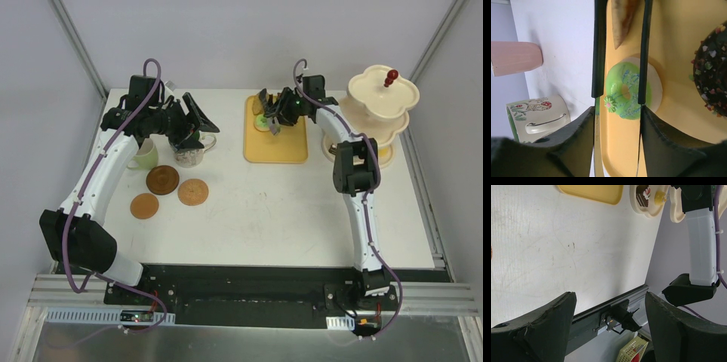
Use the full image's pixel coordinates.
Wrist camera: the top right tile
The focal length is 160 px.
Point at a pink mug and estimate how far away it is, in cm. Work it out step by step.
Position in the image: (513, 57)
Edges: (512, 41), (517, 73)
Size in the image = sqrt((517 - 512)^2 + (73 - 41)^2) = 32 px
Actual size: about 7.5 cm
Distance = focal length * actual size / size in the image = 160 * 7.5 / 32 = 37.5 cm
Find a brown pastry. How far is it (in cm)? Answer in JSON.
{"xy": [622, 18], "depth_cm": 15.6}
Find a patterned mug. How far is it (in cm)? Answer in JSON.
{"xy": [537, 116], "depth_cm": 32.9}
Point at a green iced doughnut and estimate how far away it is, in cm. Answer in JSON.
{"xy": [625, 90], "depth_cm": 14.7}
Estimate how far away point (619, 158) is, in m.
0.252
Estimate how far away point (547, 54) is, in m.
0.396
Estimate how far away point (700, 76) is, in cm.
10.4
